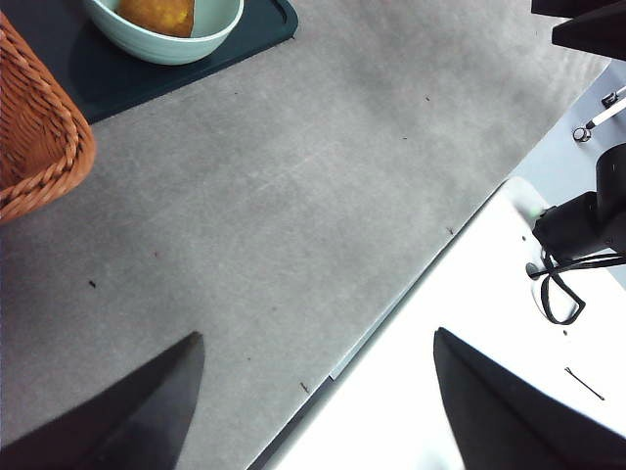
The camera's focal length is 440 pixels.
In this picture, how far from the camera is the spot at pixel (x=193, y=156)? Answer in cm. About 34.7 cm.
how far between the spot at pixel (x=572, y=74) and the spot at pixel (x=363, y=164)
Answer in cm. Approximately 46.9 cm.
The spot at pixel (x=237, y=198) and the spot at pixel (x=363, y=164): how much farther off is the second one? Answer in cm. The spot at pixel (x=363, y=164) is farther by 7.4 cm.
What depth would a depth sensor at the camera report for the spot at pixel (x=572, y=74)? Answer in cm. 68.6 cm or so.
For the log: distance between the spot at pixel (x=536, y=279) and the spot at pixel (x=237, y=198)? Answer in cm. My estimate is 32.9 cm.
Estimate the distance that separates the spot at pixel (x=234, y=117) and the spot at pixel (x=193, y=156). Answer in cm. It's about 5.5 cm.
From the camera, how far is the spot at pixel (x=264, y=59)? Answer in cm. Somewhere near 41.6 cm.
